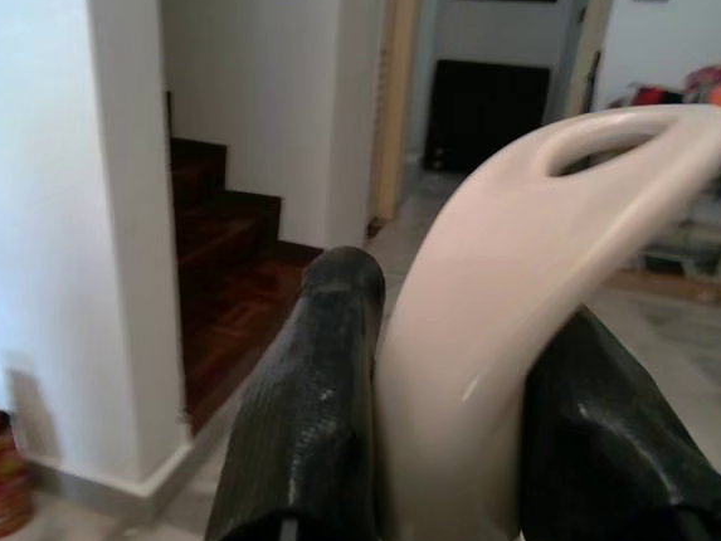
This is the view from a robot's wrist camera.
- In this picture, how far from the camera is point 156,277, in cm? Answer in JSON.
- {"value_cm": 93.9}
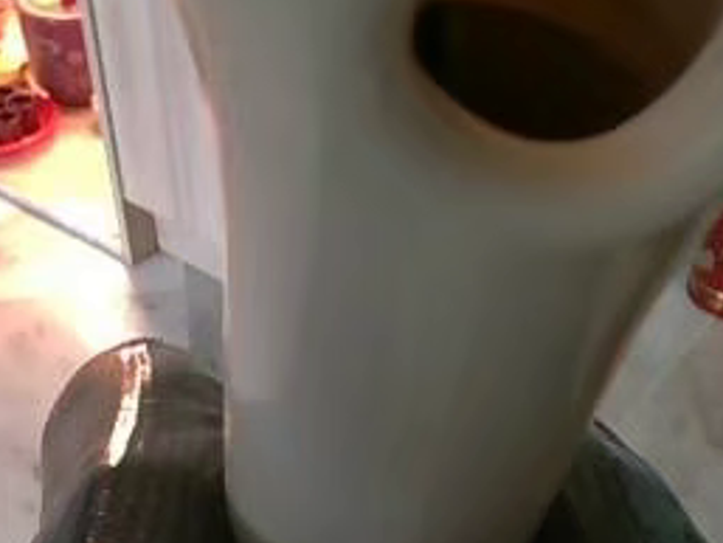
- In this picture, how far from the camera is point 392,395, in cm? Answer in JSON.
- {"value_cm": 6.0}
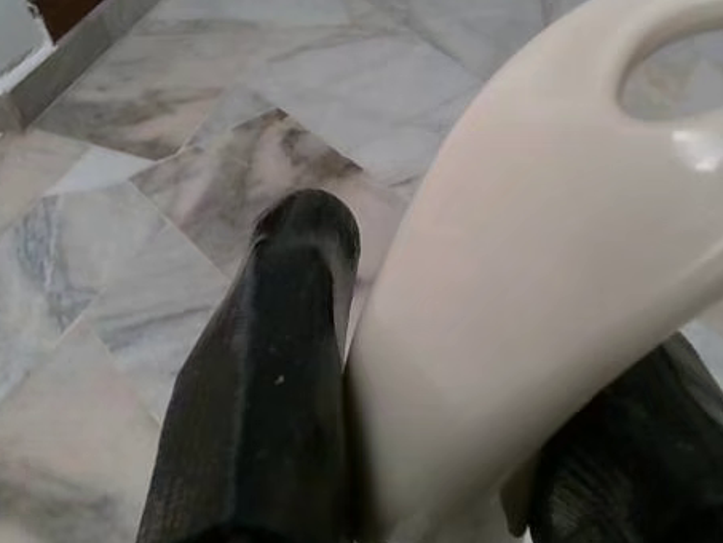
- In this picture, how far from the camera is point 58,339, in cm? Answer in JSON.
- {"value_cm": 92.3}
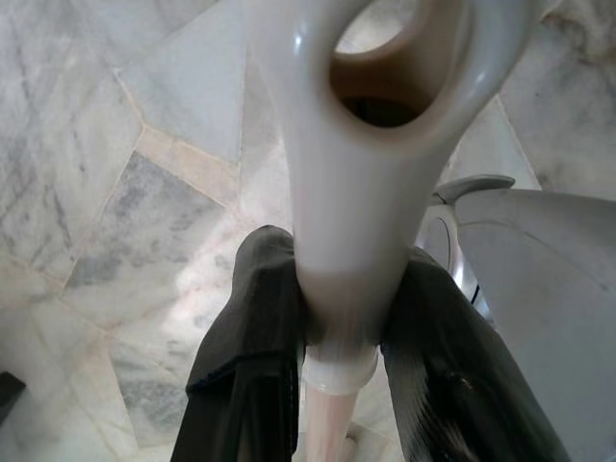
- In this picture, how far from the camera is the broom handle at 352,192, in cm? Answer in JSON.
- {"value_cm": 5.6}
